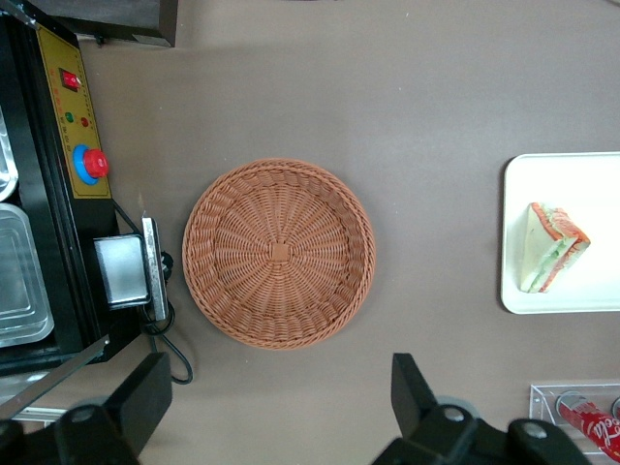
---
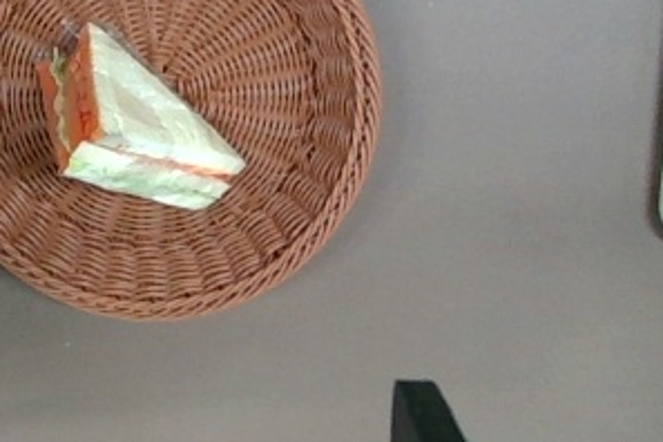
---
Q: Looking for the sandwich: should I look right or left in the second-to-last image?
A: right
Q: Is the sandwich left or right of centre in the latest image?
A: left
